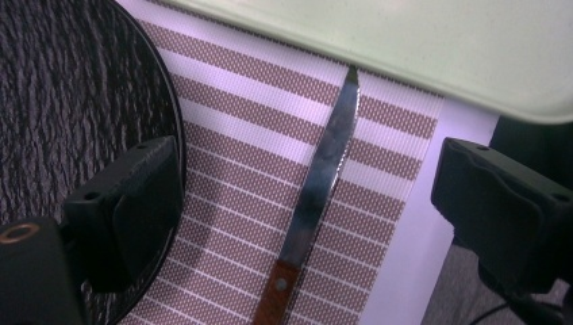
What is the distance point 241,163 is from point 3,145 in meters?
0.134

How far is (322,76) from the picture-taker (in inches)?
6.20

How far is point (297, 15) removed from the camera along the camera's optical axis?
0.505ft

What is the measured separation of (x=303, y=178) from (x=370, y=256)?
2.11 inches

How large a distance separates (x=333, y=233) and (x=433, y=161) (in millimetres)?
63

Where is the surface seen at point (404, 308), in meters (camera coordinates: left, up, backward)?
(-0.060, -0.074, -0.149)

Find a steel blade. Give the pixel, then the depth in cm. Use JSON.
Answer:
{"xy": [330, 157], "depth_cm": 14.9}

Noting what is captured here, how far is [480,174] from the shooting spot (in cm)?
7.8

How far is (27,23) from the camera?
0.160 metres

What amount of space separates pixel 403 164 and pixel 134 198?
0.127 meters

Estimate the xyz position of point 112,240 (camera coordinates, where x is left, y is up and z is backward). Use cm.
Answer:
(3.7, -1.7, -6.3)

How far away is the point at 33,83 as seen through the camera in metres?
0.162

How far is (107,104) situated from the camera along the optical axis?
0.157 meters

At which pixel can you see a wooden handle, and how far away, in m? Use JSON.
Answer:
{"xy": [273, 295], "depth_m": 0.147}

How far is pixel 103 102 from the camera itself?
6.19 inches

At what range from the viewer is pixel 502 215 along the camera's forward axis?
0.072m
